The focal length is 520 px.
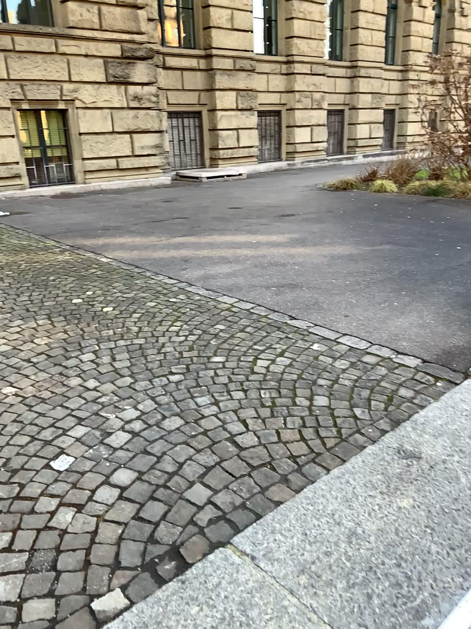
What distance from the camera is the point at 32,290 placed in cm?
439

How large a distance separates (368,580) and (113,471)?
3.40 ft

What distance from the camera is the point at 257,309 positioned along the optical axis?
12.5ft

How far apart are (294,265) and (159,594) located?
373cm

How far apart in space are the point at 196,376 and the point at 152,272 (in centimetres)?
211

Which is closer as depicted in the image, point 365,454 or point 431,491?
point 431,491

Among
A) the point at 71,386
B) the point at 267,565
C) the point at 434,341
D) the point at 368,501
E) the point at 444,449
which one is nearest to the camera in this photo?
the point at 267,565

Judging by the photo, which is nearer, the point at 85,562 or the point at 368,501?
the point at 85,562

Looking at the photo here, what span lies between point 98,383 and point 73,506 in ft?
3.20

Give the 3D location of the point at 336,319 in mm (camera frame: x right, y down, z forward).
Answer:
(697, 81, 3568)

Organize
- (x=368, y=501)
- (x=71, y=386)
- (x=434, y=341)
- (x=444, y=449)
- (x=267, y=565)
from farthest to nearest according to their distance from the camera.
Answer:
(x=434, y=341)
(x=71, y=386)
(x=444, y=449)
(x=368, y=501)
(x=267, y=565)

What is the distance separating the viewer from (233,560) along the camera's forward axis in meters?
1.64

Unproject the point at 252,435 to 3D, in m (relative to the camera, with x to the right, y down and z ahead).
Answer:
(0.08, 0.56, 2.31)

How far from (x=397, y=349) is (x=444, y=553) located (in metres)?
1.56

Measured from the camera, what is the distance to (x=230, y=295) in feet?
13.6

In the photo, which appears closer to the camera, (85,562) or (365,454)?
(85,562)

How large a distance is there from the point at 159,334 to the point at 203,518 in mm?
1728

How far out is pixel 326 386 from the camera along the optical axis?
106 inches

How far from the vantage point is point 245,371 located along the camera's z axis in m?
2.89

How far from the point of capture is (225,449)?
221cm

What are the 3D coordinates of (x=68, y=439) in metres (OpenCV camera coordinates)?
(-0.73, 0.58, 2.29)

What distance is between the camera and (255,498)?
1920 mm

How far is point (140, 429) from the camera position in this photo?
236 cm
